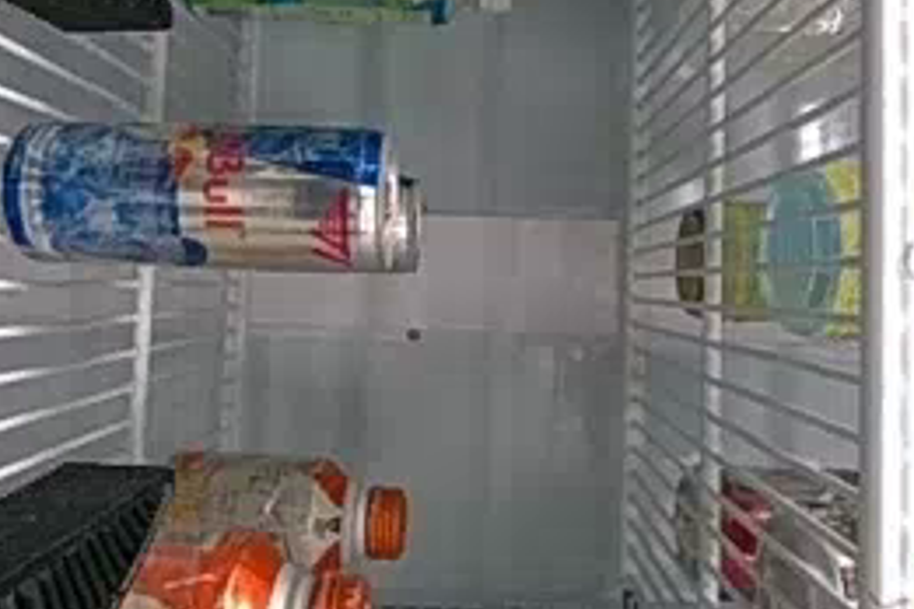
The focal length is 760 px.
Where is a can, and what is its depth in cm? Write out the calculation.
Position in the image: (222, 197)
Edge pixels: (198, 262), (200, 126)
Apparent size = sqrt((200 - 198)^2 + (262 - 126)^2) = 136 px
Real size: about 4.7 cm
Depth = focal length * real size / apparent size = 760 * 4.7 / 136 = 26.3 cm
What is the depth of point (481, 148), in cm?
55.3
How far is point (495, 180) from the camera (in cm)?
55.1
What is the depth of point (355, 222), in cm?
26.0
